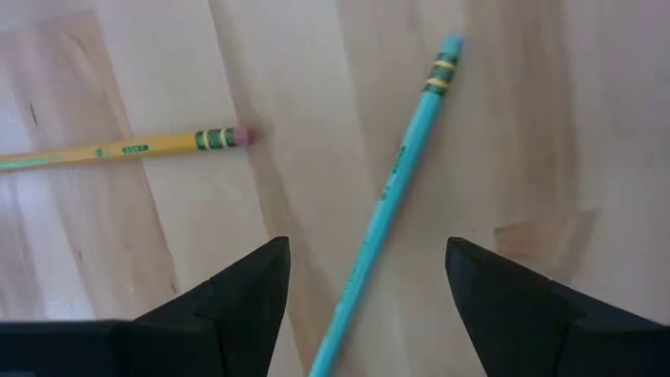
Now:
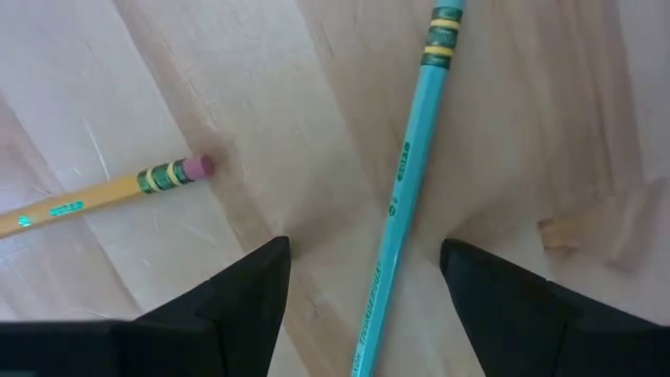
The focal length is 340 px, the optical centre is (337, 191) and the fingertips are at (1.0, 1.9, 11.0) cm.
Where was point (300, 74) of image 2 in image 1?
[332, 81]
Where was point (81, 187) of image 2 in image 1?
[148, 135]
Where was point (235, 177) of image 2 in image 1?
[268, 149]
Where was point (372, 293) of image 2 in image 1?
[356, 262]
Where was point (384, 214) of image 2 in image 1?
[377, 198]
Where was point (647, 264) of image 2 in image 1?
[581, 275]
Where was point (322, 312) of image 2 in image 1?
[314, 273]
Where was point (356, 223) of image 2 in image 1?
[353, 202]
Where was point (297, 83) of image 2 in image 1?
[329, 87]
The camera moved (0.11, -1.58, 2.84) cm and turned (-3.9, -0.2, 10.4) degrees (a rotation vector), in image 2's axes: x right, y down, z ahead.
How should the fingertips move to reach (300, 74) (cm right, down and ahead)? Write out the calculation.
Same point in image 1: (332, 81)
Lens distortion: small
With the camera's turn undone = (332, 81) rotated by (3.9, 0.2, -10.4) degrees = (311, 58)
Parallax in y = 58 - 74 = -16 px
Pixels from centre = 58 - 191 = -133 px
Depth = (focal length * move down - pixels from centre * move ahead) / parallax = (340 * (-1.58) - (-133) * 2.84) / (-16) = (-537.2 - (-377.72)) / (-16) = -159.48 / (-16) = 10.0 cm
Right of the camera = (x - centre x) * depth / focal length = (300 - 337) * 10.0 / 340 = -1.1 cm
Down from the camera = (y - centre y) * depth / focal length = (74 - 191) * 10.0 / 340 = -3.4 cm
Offset = (right, down, depth) - fingertips = (-1.1, -3.4, 10.0) - (1.0, 1.9, 11.0) = (-2.1, -5.3, -1.0) cm
Is that point where the fingertips would close? no
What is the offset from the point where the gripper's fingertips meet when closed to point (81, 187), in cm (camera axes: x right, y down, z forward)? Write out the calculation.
Same point in image 1: (148, 135)
Lens distortion: small
With the camera's turn undone = (148, 135) rotated by (3.9, 0.2, -10.4) degrees = (138, 147)
Parallax in x = 138 - 81 = 57 px
Pixels from centre = 138 - 337 = -199 px
Depth = (focal length * move right - pixels from centre * move ahead) / parallax = (340 * 0.11 - (-199) * 2.84) / 57 = (37.4 - (-565.16)) / 57 = 602.56 / 57 = 10.6 cm
Right of the camera = (x - centre x) * depth / focal length = (81 - 337) * 10.6 / 340 = -8.0 cm
Down from the camera = (y - centre y) * depth / focal length = (187 - 191) * 10.6 / 340 = -0.1 cm
Offset = (right, down, depth) - fingertips = (-8.0, -0.1, 10.6) - (1.0, 1.9, 11.0) = (-9.0, -2.0, -0.4) cm
Is that point where the fingertips would close? no
